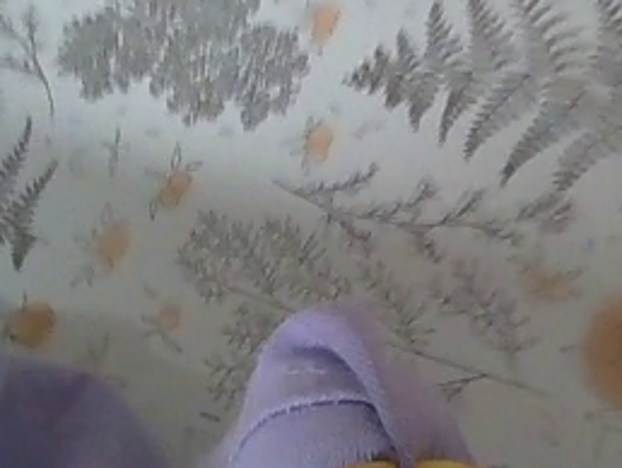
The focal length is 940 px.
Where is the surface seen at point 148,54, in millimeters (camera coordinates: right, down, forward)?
(-73, -81, 425)

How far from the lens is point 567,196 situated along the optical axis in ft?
1.170

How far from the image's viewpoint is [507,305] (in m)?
0.349

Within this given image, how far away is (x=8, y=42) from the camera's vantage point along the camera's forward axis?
446 millimetres

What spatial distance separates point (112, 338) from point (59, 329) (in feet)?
0.077

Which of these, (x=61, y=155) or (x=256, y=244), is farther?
(x=61, y=155)

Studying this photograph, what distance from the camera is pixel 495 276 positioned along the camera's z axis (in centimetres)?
35.3

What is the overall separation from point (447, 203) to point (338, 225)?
44mm

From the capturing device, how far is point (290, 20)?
16.29 inches

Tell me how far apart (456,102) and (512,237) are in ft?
0.206

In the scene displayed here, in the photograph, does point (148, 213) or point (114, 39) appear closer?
point (148, 213)

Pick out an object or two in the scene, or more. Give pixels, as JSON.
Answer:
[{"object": "shirt", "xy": [319, 392]}]

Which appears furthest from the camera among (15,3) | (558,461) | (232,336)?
(15,3)

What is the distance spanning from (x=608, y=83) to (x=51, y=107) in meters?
0.242

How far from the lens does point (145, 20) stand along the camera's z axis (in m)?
0.432

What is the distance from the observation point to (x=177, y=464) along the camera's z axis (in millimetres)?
359

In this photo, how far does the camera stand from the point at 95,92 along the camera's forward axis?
424 mm

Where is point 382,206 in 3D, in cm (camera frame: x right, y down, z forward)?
(2.8, -1.1, 37.4)
